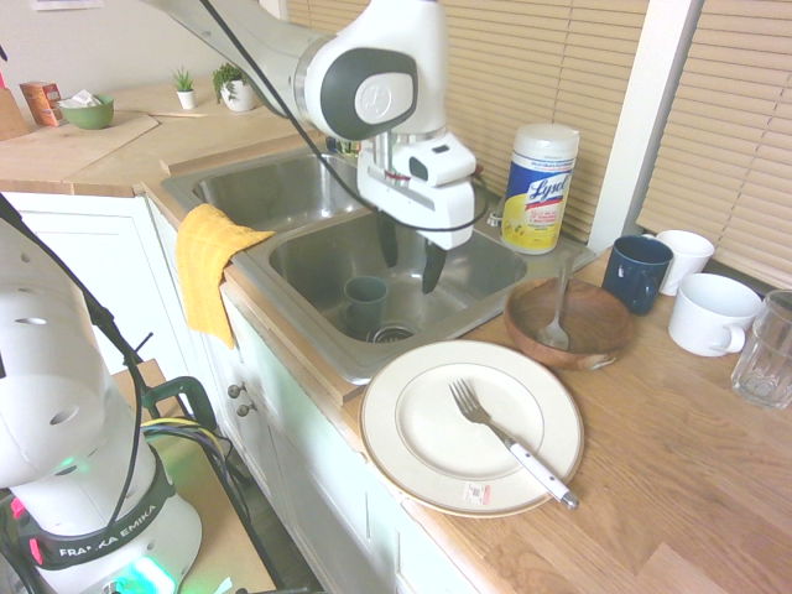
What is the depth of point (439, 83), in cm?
51.3
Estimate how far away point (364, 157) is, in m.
0.643
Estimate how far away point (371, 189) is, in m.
0.659
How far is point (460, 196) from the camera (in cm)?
54.1
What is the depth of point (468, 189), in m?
0.546
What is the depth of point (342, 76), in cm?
43.4
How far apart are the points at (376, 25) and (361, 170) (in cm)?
22.3
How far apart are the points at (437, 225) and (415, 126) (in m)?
0.112
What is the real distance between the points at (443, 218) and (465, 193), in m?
0.037
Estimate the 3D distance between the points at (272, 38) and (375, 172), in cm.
20.2
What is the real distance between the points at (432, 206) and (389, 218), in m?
0.119
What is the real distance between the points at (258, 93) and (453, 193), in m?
0.239
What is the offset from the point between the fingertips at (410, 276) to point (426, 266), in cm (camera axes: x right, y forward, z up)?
1.9, -6.4, 1.0
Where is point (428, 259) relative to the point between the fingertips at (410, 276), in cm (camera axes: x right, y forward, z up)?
2.2, -7.5, 1.9
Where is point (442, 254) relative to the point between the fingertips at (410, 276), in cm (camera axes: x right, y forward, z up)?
3.9, -7.3, 2.6
